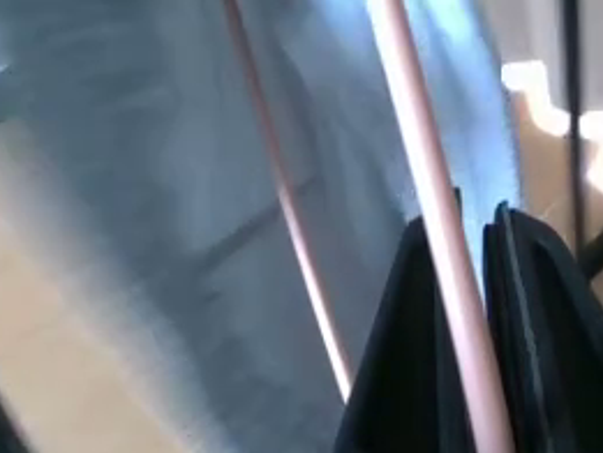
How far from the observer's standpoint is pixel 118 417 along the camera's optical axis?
1.339 metres

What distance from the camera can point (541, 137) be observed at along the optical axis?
1353 mm

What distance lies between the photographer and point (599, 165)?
4.108 ft

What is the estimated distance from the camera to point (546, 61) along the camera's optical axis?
1.162 meters

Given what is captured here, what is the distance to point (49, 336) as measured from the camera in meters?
1.495

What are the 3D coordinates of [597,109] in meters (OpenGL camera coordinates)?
(0.464, 0.184, -1.125)

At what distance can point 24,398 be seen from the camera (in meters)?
1.435

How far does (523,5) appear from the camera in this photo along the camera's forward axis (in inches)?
43.29

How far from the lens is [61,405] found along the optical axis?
139.5 centimetres

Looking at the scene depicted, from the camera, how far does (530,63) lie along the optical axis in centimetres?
120.6
